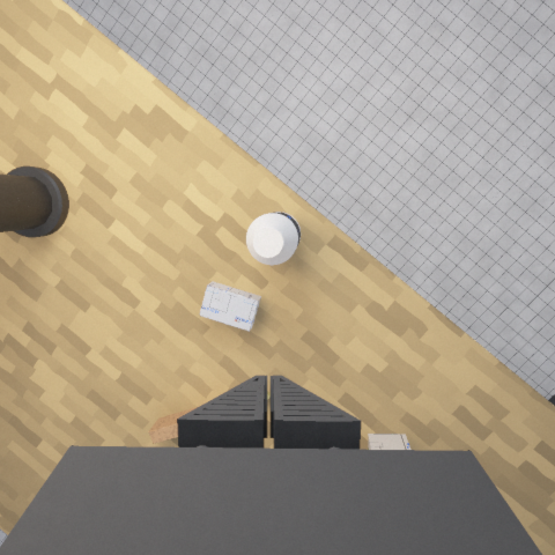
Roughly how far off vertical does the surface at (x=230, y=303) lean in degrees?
90°
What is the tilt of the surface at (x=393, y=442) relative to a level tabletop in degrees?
90°
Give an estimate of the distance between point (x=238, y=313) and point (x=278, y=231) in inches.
5.8 inches
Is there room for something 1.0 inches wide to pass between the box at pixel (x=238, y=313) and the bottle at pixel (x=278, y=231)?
Yes
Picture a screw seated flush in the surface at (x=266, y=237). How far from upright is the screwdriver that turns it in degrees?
0°
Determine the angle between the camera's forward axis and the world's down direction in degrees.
11°
